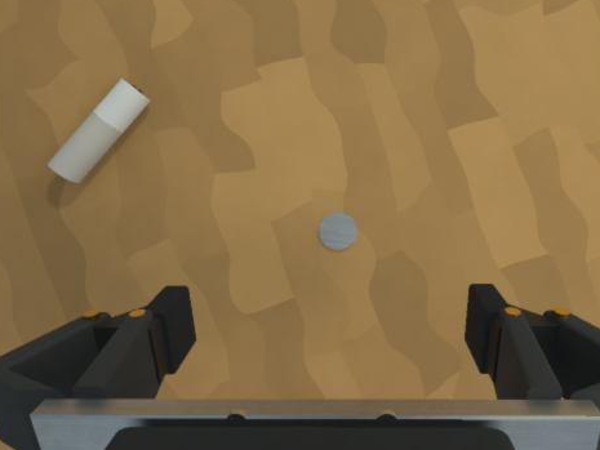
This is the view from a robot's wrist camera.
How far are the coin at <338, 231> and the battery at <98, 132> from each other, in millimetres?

about 149 millimetres

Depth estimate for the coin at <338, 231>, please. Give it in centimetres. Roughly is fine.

about 24 centimetres

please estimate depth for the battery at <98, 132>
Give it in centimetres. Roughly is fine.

about 24 centimetres

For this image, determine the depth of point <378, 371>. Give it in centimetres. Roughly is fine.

about 24 centimetres

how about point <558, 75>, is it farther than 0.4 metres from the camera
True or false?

false

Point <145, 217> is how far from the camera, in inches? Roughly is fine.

about 10 inches

